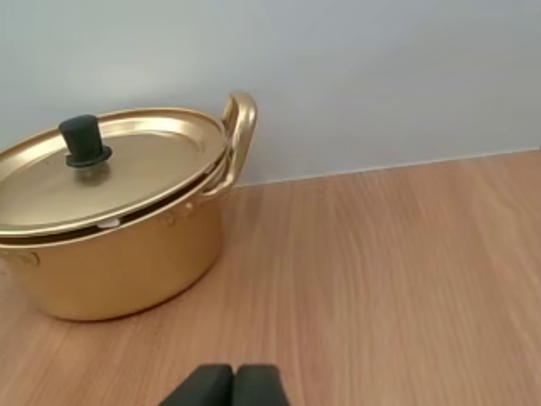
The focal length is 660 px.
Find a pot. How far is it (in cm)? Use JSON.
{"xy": [100, 211], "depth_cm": 34.5}
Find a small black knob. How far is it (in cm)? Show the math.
Pixel: (81, 133)
Opposite edges: (75, 116), (92, 166)
Apparent size = √((92 − 75)² + (166 − 116)²) = 53 px
Real size ≈ 3.1 cm
Distance = focal length × real size ÷ apparent size = 660 × 3.1 ÷ 53 = 38.6 cm
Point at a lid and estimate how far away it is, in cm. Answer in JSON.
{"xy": [100, 169], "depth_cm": 39.2}
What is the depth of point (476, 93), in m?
0.465
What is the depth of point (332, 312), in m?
0.359
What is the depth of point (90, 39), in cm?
45.6
